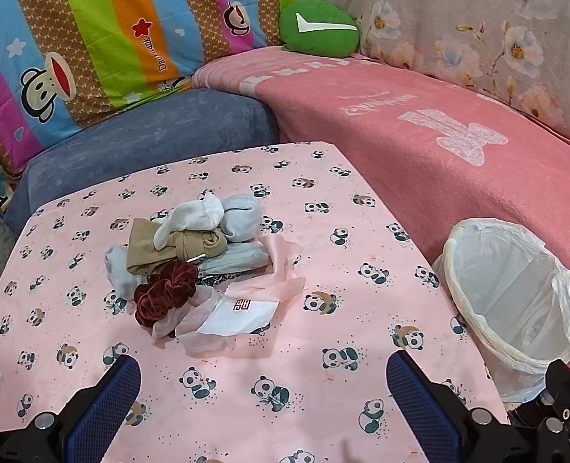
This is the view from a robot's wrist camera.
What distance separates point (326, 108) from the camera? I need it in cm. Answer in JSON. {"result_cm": 65.8}
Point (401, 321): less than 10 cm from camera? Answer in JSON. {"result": false}
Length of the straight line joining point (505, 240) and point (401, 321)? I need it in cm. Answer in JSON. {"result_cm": 27.3}
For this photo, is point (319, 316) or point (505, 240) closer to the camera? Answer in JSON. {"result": "point (319, 316)"}
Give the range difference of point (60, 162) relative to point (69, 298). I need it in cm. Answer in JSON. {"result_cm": 31.2}
